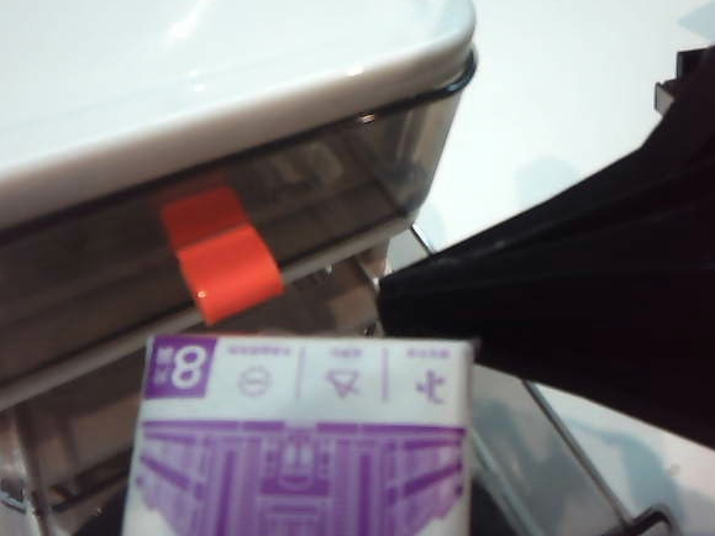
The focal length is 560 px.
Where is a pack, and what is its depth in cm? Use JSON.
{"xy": [299, 439], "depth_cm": 7.5}
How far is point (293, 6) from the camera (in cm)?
11.2
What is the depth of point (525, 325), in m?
0.104
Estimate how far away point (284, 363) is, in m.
0.079
